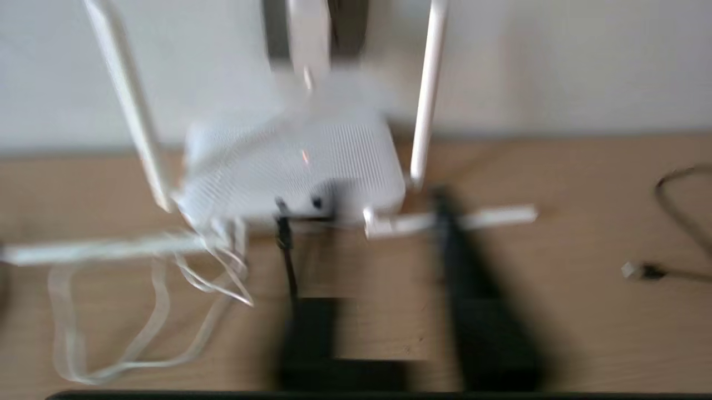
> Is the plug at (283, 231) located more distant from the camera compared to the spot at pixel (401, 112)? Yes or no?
No.
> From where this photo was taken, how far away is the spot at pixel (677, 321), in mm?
Approx. 312mm.
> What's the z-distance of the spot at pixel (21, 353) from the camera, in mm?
Approx. 276mm.
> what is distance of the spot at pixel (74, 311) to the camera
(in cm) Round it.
Approx. 30cm.
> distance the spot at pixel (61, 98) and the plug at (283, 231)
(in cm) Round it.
Approx. 26cm.
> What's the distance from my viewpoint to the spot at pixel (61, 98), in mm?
Approx. 344mm.
